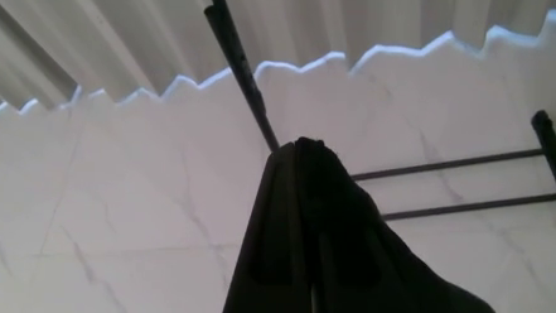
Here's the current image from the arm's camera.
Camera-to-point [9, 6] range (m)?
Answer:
1.4 m
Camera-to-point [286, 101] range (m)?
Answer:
1.5 m
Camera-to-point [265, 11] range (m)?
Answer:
1.4 m
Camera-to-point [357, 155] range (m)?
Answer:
1.3 m
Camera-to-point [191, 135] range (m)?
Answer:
1.5 m
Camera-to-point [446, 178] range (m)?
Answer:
1.2 m
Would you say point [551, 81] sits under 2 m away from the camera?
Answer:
Yes
